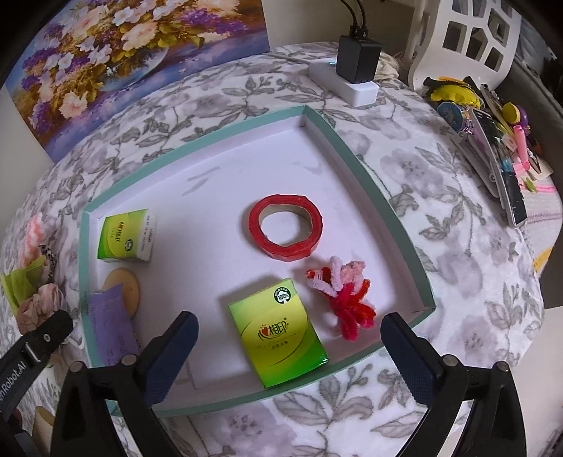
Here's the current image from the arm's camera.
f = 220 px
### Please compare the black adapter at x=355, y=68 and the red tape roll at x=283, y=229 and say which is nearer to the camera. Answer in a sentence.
Of the red tape roll at x=283, y=229 and the black adapter at x=355, y=68, the one nearer the lens is the red tape roll.

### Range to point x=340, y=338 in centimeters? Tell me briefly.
Looking through the camera, point x=340, y=338 is about 14.1 centimeters away.

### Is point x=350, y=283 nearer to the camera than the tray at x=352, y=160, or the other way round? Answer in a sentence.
Out of the tray at x=352, y=160 and point x=350, y=283, closest to the camera is point x=350, y=283.

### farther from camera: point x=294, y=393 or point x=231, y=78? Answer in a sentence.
Of point x=294, y=393 and point x=231, y=78, the more distant from the viewpoint is point x=231, y=78.

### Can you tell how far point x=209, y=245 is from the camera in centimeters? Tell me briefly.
The range from the camera to point x=209, y=245 is 17.9 centimeters.

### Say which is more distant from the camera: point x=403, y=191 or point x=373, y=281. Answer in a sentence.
Of point x=403, y=191 and point x=373, y=281, the more distant from the viewpoint is point x=403, y=191.

